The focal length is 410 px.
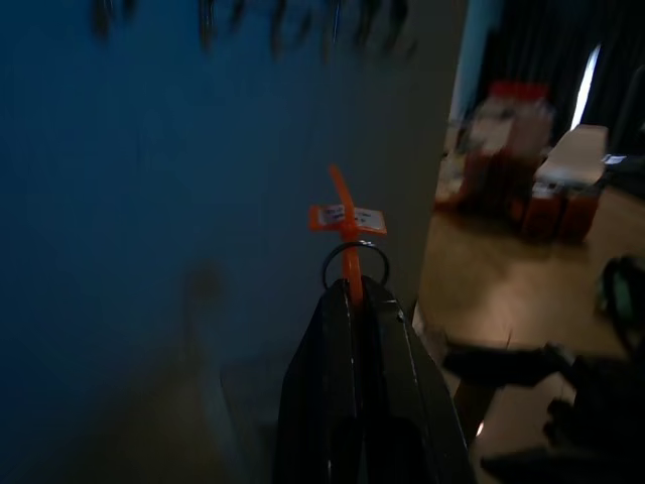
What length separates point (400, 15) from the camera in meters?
0.29

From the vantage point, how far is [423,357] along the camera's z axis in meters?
0.07

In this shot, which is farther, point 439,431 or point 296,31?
point 296,31

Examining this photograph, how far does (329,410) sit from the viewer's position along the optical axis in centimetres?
6.6

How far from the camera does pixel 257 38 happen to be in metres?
0.22

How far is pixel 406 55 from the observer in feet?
1.04

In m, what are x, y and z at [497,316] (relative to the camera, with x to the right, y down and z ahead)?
(0.203, 0.084, 0.467)

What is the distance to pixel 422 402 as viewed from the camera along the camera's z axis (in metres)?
0.07

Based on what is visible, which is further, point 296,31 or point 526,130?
point 526,130

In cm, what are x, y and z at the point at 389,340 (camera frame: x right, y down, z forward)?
(1.3, 1.8, 7.7)

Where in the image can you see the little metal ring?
[354,265]

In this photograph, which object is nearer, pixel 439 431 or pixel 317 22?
pixel 439 431

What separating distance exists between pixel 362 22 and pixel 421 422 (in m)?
0.27

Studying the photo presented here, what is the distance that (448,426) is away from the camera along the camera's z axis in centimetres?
6.4

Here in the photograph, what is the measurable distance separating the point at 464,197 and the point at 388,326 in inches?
31.54

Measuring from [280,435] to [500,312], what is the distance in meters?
0.47

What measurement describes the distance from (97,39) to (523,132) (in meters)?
0.80

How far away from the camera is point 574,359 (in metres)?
0.23
